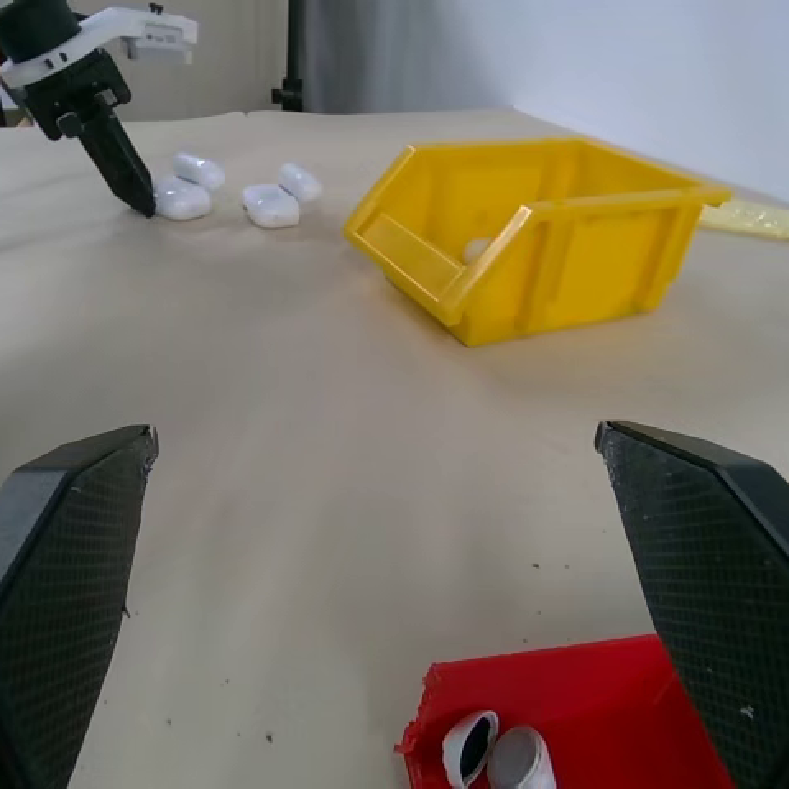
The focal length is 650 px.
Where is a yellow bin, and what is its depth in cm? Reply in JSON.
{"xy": [571, 230], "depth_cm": 33.4}
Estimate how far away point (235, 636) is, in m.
0.204
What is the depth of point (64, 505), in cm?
7.1
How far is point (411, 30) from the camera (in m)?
1.026
